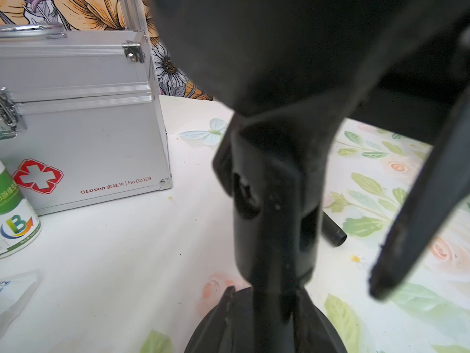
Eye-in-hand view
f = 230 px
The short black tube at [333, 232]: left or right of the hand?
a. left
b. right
b. right
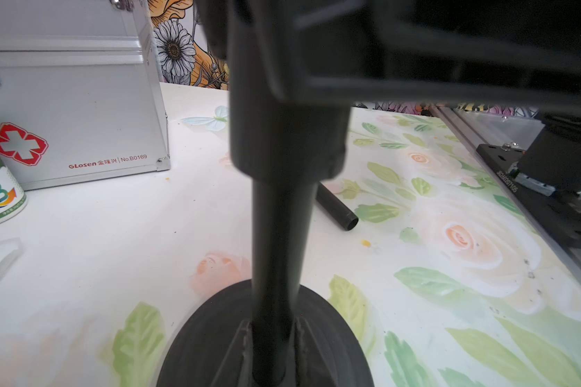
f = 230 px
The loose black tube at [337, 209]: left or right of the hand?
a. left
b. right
b. right
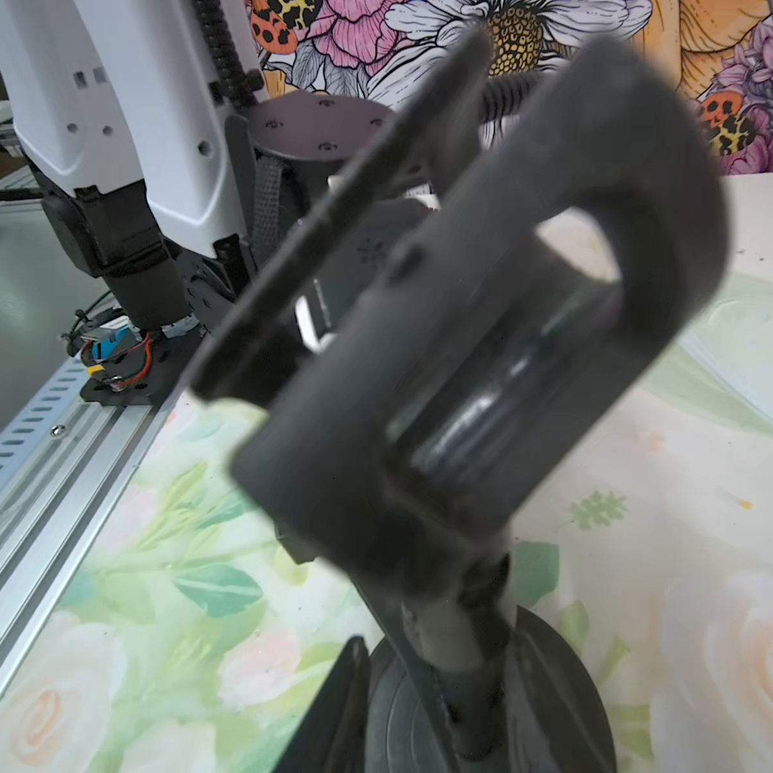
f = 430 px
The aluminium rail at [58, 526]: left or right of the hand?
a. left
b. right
a. left
